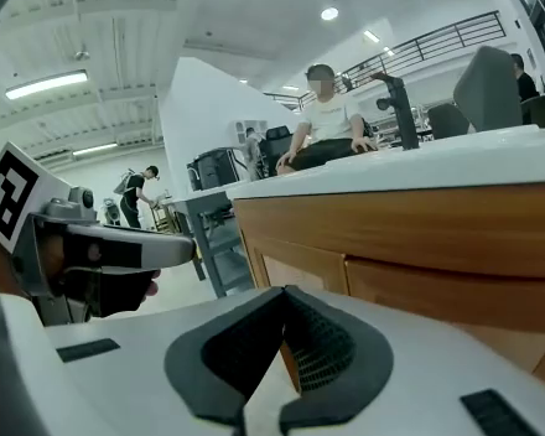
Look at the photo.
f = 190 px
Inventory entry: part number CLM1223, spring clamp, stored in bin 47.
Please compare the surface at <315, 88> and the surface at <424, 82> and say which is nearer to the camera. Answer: The surface at <315, 88>.
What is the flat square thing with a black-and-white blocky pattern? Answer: It is a visual marker tag, like those used for camera tracking.
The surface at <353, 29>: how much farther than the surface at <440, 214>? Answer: 3.55 m.
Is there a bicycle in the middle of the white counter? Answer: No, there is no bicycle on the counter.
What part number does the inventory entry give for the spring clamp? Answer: CLM1223
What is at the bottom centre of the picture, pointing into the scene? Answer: Dark gripper fingers
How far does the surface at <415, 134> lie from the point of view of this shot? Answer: 0.34 m.
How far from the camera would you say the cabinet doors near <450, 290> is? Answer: 0.12 m.
